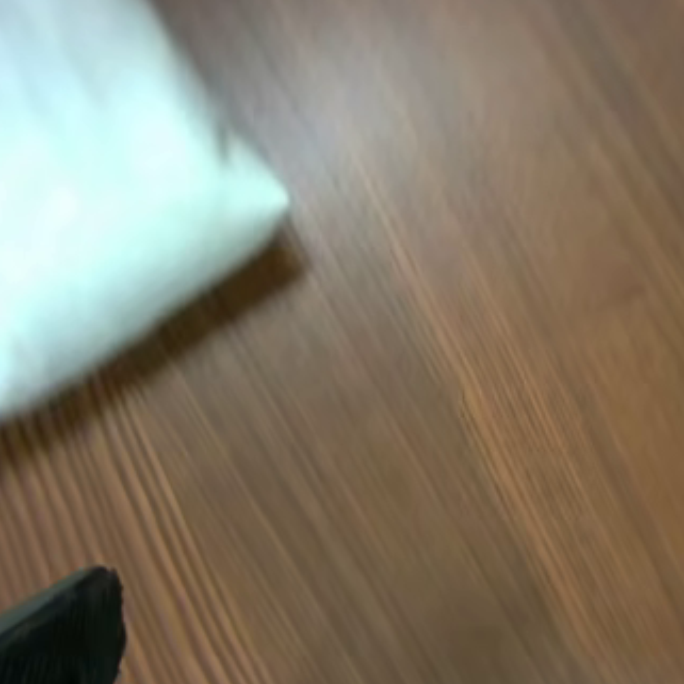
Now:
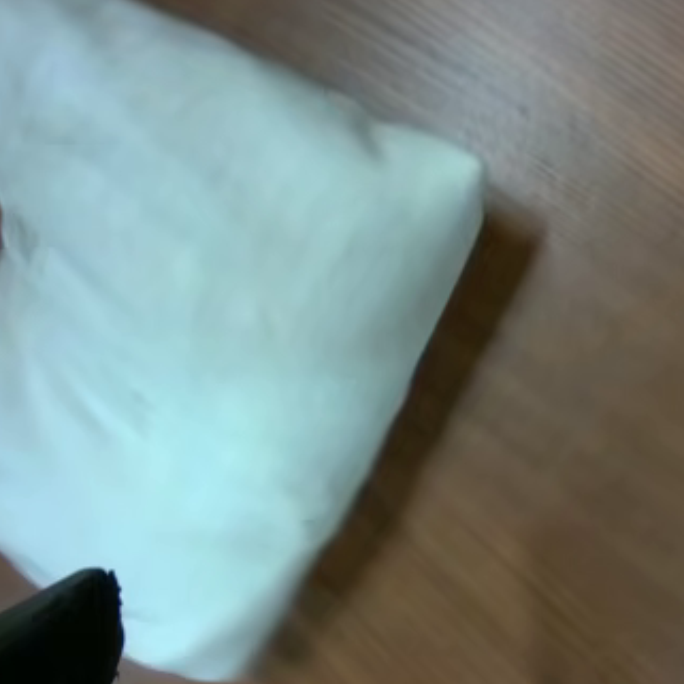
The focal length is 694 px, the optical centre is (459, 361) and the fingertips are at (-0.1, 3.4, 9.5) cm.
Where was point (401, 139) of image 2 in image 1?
[244, 154]
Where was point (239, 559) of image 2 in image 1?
out of view
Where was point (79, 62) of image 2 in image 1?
out of view
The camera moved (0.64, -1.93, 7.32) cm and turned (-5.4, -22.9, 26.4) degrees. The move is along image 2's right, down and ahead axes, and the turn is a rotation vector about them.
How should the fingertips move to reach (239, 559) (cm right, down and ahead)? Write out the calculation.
In image 1: out of view, so can't triangulate
Depth: about 20.6 cm
Right of the camera = (x - centre x) * depth / focal length = (239 - 459) * 20.6 / 694 = -6.5 cm
Down from the camera = (y - centre y) * depth / focal length = (559 - 361) * 20.6 / 694 = 5.9 cm
Offset = (right, down, depth) - fingertips = (-6.5, 5.9, 20.6) - (-0.1, 3.4, 9.5) = (-6.4, 2.5, 11.1) cm
Would the fingertips close on that exact spot? no
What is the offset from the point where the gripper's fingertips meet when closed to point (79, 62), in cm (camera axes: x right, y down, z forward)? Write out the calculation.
In image 1: out of view, so can't triangulate
Depth: about 17.1 cm
Right of the camera: about -9.5 cm
Down from the camera: about -7.5 cm
Offset = (right, down, depth) - fingertips = (-9.5, -7.5, 17.1) - (-0.1, 3.4, 9.5) = (-9.4, -10.9, 7.6) cm
Would the fingertips close on that exact spot? no
